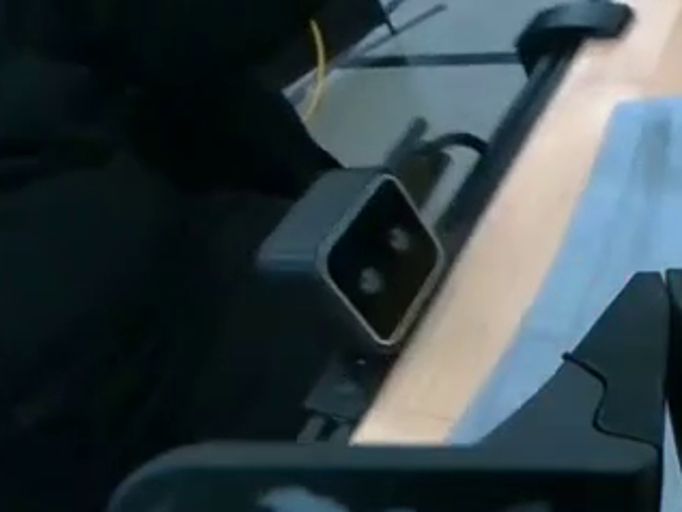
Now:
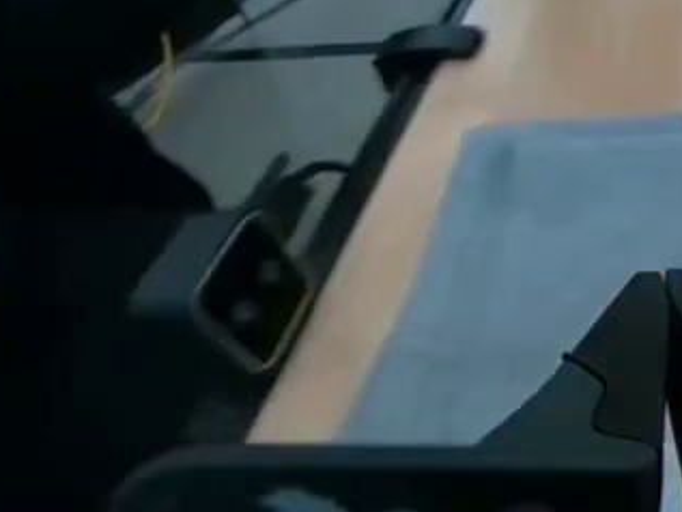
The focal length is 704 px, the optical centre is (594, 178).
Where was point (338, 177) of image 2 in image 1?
[475, 154]
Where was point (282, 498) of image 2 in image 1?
on the gripper
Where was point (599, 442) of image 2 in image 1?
on the gripper
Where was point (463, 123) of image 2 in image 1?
[609, 102]
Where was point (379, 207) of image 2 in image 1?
[516, 184]
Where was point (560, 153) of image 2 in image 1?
out of view
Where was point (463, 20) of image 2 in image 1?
out of view
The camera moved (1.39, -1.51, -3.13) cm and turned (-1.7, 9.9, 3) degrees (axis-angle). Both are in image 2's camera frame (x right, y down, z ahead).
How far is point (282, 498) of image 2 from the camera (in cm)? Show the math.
Same point in image 1: it moves with the camera, so can't triangulate
Depth by eye ~ 3.5 cm
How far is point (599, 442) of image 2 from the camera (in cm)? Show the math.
Same point in image 1: it moves with the camera, so can't triangulate
Depth by eye ~ 5.8 cm
